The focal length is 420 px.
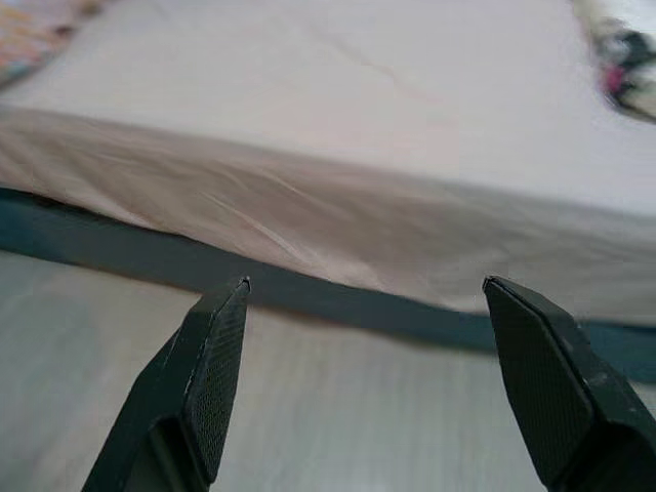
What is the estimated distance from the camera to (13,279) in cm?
91.6

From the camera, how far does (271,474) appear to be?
0.685 m

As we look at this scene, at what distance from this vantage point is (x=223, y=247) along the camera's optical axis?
0.683 meters

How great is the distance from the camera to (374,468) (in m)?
0.699

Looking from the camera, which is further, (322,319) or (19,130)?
(322,319)

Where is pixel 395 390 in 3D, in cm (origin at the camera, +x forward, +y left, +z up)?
(79.4, -12.5, -28.6)

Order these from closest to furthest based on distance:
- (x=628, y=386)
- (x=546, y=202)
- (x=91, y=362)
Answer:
1. (x=628, y=386)
2. (x=546, y=202)
3. (x=91, y=362)

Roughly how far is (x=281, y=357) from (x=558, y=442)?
2.568ft

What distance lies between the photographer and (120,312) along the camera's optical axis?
34.55 inches

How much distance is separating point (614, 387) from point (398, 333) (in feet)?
2.637

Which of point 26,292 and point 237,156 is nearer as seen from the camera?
point 237,156

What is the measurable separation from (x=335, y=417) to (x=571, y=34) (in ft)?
2.951

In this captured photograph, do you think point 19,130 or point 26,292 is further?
point 26,292

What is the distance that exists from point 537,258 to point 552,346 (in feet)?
1.815

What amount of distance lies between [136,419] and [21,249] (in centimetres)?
107.2

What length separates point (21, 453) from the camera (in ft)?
2.477

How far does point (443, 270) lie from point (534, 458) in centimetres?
55.6

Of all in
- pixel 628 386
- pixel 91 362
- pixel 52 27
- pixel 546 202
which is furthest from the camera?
pixel 91 362

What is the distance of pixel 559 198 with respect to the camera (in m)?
0.541

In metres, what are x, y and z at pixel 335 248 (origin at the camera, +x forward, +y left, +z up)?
(0.642, -0.010, -0.012)

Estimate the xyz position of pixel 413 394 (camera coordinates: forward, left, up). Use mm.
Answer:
(792, -160, -293)

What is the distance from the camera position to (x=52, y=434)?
76.9 cm

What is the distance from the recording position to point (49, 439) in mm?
765
